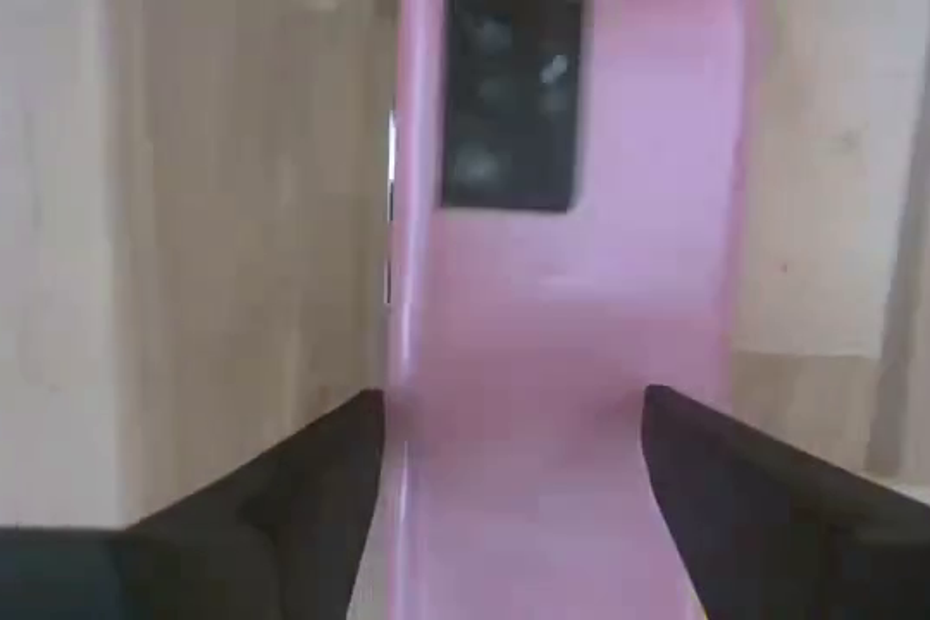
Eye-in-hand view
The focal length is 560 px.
sideways + vertical offset from gripper axis to the pink phone at [569, 109] right 9 mm and up 55 mm
Estimate the camera's range to the pink phone at [569, 109]. 101 mm
